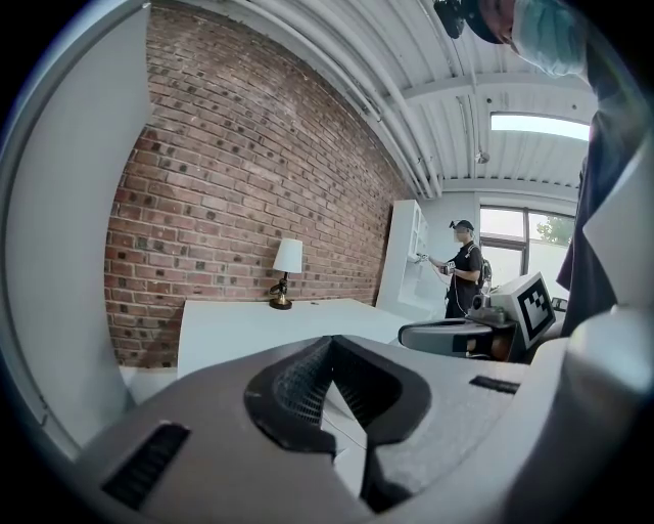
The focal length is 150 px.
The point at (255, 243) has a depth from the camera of 795 millimetres.
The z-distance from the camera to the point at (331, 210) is 1156 millimetres.
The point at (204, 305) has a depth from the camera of 594 millimetres.
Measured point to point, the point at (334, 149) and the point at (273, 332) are 1306 millimetres apart.
